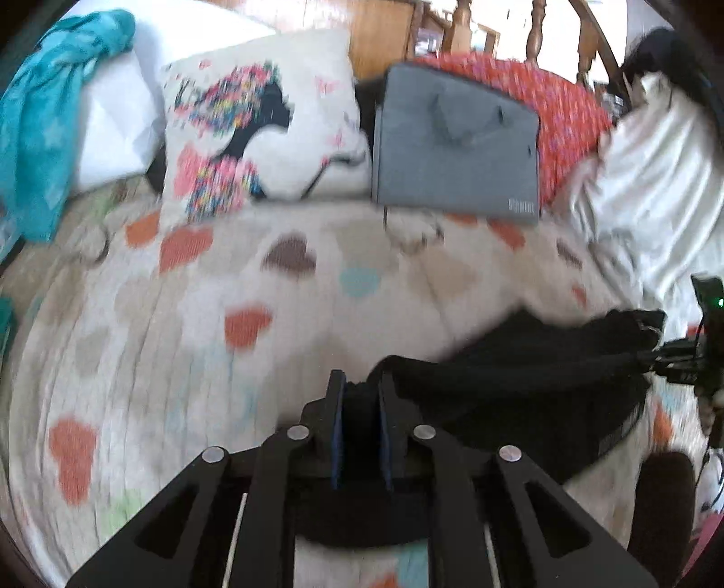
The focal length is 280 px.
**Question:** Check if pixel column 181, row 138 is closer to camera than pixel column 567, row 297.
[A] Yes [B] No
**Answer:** [A] Yes

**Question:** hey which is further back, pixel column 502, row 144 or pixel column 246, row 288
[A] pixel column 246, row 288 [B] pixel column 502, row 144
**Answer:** [B] pixel column 502, row 144

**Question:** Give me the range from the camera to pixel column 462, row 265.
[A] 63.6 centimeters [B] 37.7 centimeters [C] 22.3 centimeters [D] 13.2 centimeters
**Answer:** [B] 37.7 centimeters

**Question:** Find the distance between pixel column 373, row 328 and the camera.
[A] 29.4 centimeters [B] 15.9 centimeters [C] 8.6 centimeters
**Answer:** [A] 29.4 centimeters

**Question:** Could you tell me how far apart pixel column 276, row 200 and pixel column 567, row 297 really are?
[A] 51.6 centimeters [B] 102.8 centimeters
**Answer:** [A] 51.6 centimeters

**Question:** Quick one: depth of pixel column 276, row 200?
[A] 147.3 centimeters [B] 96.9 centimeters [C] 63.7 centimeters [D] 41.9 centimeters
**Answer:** [D] 41.9 centimeters

